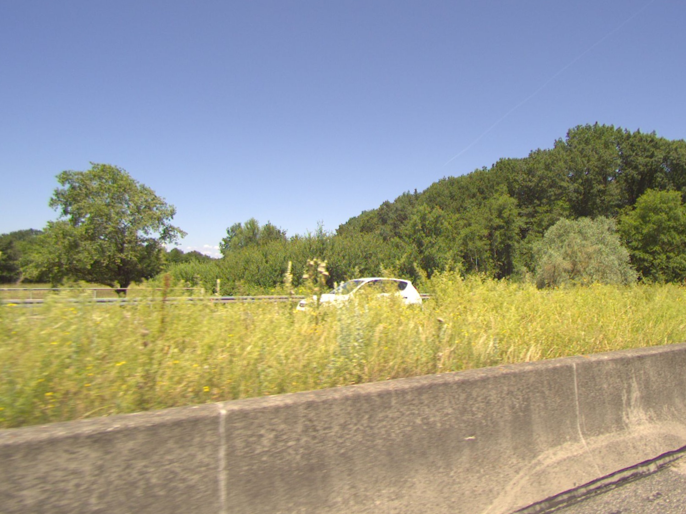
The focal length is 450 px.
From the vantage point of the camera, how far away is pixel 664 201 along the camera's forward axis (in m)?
53.7

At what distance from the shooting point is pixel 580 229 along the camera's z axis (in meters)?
54.5

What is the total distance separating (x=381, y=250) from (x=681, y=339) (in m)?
42.5

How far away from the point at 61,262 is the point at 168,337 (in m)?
40.0

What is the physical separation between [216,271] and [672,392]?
29.9 meters

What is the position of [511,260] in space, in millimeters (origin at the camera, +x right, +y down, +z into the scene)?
(28634, 548, 75246)

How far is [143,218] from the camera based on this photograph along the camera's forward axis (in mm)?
39926

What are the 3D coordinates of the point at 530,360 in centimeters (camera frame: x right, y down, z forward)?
(136, 72, 321)

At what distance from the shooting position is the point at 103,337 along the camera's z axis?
2.91 metres

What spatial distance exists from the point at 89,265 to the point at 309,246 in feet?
67.3

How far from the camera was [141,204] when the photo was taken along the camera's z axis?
1866 inches

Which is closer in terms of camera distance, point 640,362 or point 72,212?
point 640,362

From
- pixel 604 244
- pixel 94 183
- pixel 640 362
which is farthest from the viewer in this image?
pixel 604 244

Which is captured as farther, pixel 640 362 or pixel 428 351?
pixel 640 362

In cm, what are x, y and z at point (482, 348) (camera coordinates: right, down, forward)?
(102, 65, 326)

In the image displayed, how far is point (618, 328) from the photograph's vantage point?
4.28 m

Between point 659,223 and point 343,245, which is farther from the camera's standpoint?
point 659,223

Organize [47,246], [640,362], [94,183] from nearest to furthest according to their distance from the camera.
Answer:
[640,362] → [47,246] → [94,183]

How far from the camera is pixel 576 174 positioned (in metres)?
72.0

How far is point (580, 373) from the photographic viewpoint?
10.7ft

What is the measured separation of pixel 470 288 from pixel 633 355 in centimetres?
200

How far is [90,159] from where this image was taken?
43.8 m

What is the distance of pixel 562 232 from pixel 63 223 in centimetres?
5327
